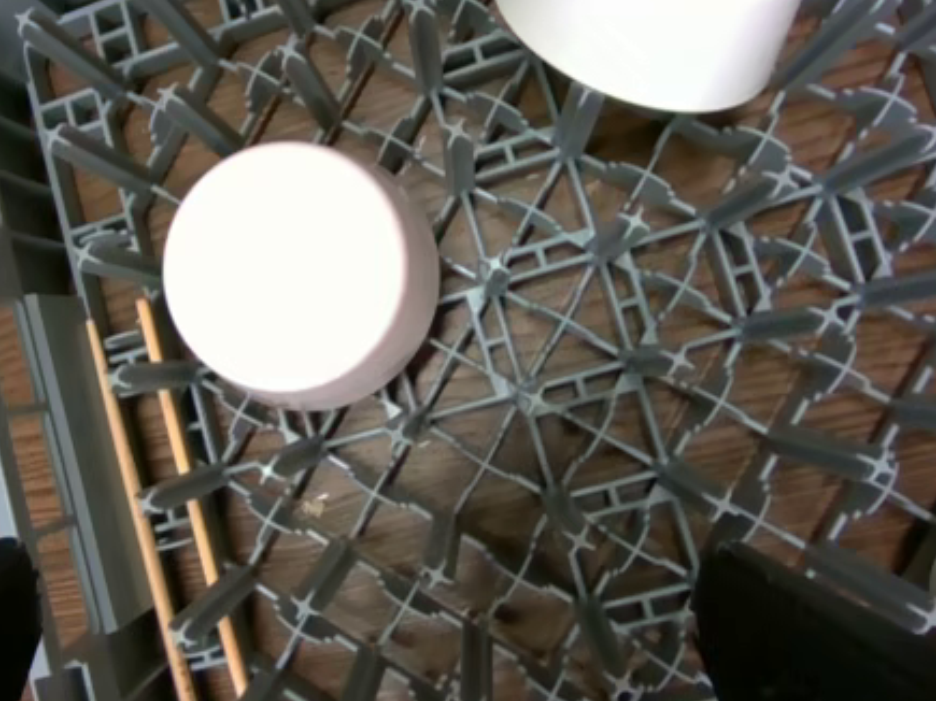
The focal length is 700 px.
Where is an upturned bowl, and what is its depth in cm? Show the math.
Pixel: (300, 269)
Edges: (189, 190), (411, 356)
Size in the image = sqrt((411 - 189)**2 + (356 - 190)**2) = 277 px
Physical size ~ 11.1 cm
Distance = focal length * physical size / size in the image = 700 * 11.1 / 277 = 28.1 cm
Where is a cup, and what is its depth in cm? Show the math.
Pixel: (655, 22)
Edges: (511, 30), (788, 30)
Size in the image = 788 - 511 = 277 px
Physical size ~ 9.8 cm
Distance = focal length * physical size / size in the image = 700 * 9.8 / 277 = 24.8 cm
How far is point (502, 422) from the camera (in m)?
0.33
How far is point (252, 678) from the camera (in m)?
0.33
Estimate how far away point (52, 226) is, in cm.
36.9
